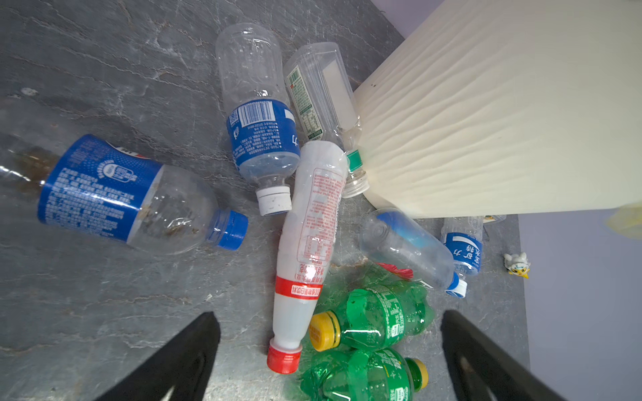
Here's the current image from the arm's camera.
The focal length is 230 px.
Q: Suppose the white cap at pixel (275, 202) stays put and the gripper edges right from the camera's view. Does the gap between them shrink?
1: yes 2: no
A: 2
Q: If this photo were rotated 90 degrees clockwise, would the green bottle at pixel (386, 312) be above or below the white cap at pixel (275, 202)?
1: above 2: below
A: 2
